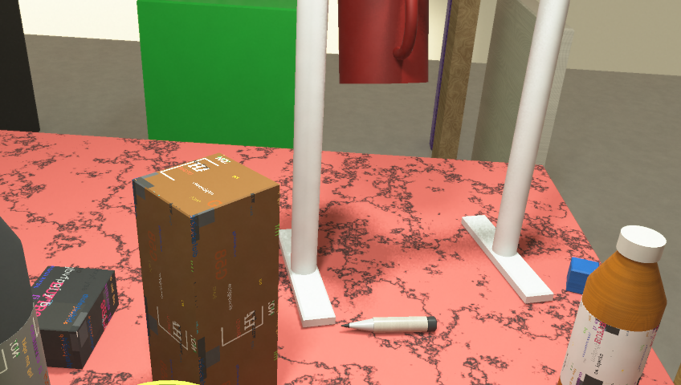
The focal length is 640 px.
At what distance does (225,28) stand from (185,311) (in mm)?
1073

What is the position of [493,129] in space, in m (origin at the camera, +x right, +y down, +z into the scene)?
(0.483, -0.199, 2.017)

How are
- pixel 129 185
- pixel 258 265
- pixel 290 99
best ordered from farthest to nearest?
pixel 290 99, pixel 129 185, pixel 258 265

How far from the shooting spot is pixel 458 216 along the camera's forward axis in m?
0.79

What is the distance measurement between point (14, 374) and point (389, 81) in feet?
1.16

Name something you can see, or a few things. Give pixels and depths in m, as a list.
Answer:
- bottle [618, 314]: 0.452 m
- block [579, 274]: 0.642 m
- box [73, 312]: 0.520 m
- marker [396, 324]: 0.575 m

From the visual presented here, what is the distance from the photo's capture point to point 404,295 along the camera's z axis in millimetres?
634

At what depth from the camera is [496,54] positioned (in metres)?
2.04

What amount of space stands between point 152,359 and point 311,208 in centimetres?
20.0

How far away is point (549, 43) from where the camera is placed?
581mm

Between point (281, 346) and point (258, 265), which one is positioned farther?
point (281, 346)

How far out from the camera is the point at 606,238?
247.5cm

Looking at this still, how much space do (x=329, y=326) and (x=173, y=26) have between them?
100.1 cm

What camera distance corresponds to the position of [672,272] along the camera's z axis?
228.6 centimetres

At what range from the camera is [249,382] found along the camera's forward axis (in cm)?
47.2

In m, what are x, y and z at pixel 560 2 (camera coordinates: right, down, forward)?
(0.194, -0.168, 0.564)

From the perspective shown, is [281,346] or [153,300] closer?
[153,300]

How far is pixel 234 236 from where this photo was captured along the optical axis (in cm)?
40.6
